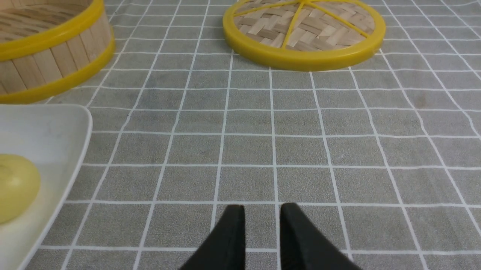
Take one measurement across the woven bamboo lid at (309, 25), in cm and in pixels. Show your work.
Physical span ≈ 18.7 cm
Edge pixels: (235, 25), (374, 25)
Span in the image = 374 − 235 = 139 px
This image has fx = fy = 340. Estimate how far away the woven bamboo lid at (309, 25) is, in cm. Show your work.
Depth = focal length × physical span ÷ span in the image = 340 × 18.7 ÷ 139 = 45.7 cm
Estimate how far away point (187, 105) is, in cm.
36.8
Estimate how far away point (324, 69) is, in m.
0.42
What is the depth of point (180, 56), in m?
0.45
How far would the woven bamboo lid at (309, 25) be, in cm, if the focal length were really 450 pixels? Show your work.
Depth = focal length × physical span ÷ span in the image = 450 × 18.7 ÷ 139 = 60.5 cm
